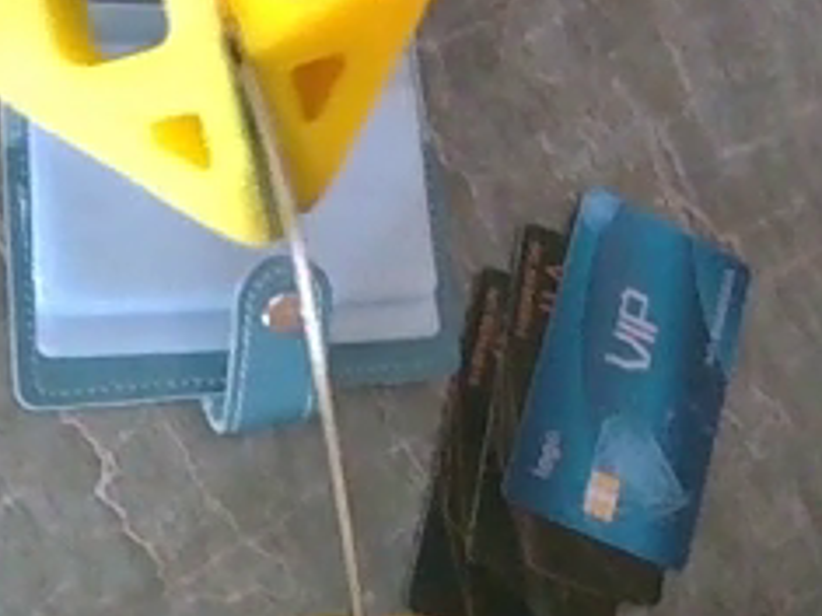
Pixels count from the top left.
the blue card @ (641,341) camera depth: 35 cm
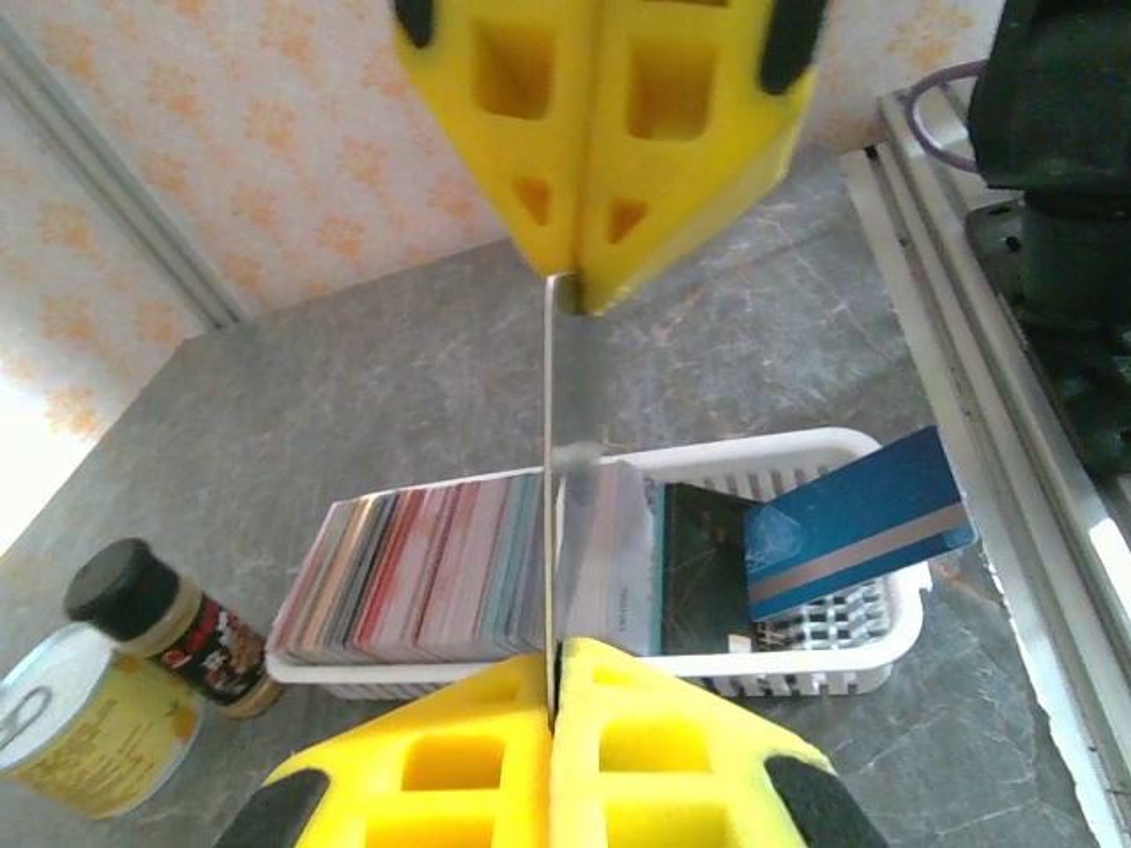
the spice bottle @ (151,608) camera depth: 30 cm
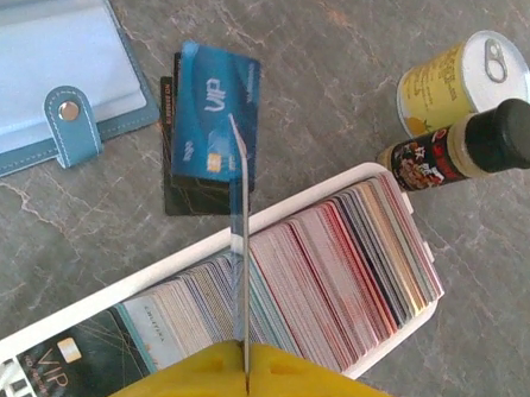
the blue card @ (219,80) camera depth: 30 cm
